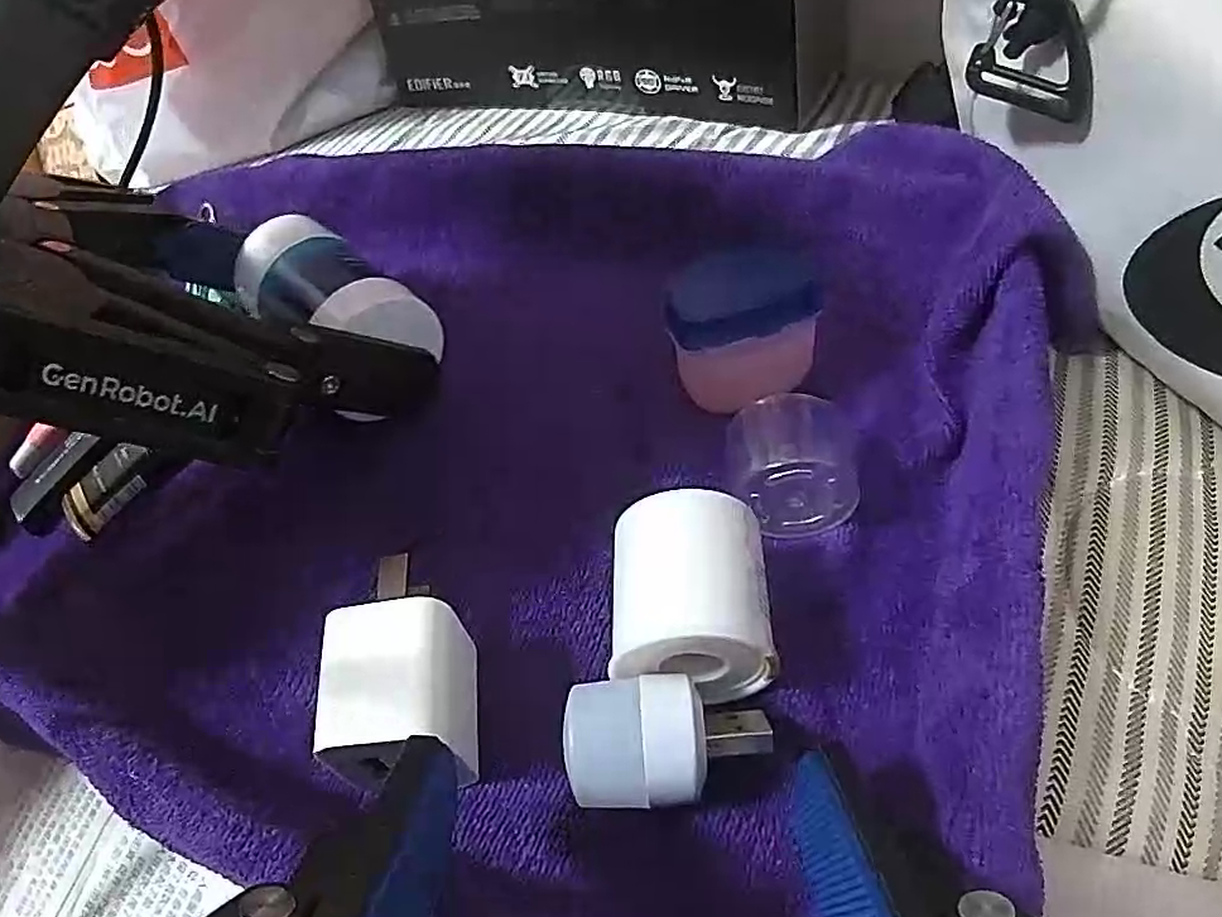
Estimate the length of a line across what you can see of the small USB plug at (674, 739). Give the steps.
Physical size ≈ 3.5 cm
Opposite edges: (563, 746), (773, 733)
Size in pixels = √((773 - 563)² + (746 - 733)²) = 210 px
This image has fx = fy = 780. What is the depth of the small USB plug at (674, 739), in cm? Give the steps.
Distance from the camera = focal length · physical size / size in pixels = 780 · 3.5 / 210 = 13.0 cm
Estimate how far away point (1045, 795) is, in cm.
13.0
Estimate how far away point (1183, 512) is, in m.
0.16
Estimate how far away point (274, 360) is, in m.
0.14
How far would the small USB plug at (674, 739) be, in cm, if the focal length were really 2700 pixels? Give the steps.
Distance from the camera = focal length · physical size / size in pixels = 2700 · 3.5 / 210 = 45.0 cm
